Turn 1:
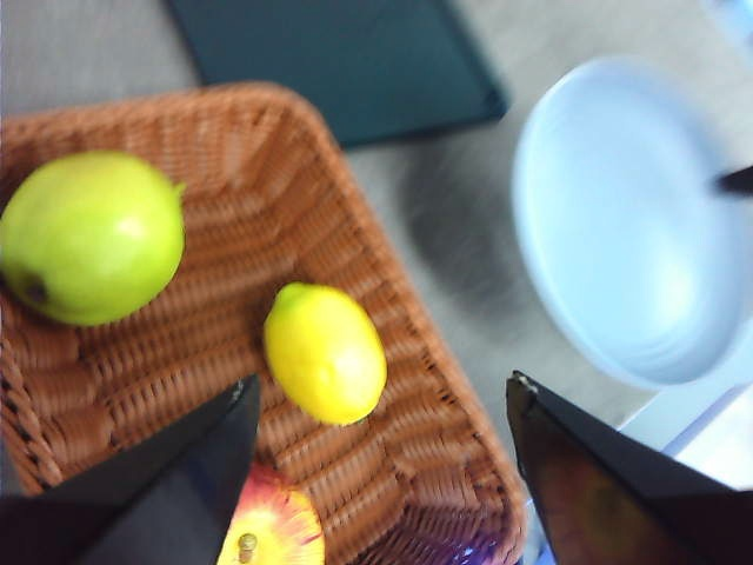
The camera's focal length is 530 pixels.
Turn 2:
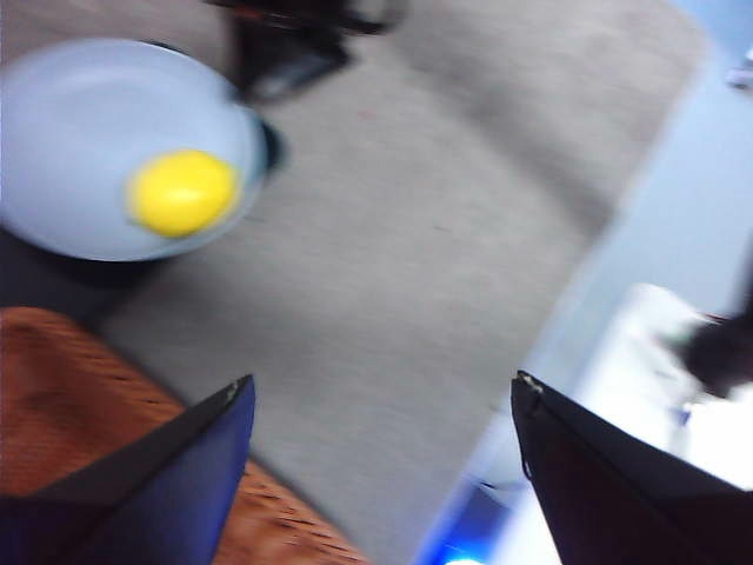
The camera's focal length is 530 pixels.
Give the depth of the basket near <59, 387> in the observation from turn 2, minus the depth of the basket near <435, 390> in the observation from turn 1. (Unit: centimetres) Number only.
5.4
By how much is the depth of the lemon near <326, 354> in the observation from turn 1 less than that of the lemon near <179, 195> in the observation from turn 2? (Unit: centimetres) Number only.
12.2
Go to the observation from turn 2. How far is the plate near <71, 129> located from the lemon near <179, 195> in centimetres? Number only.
14.1
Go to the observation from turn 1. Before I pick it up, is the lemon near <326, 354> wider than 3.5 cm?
yes
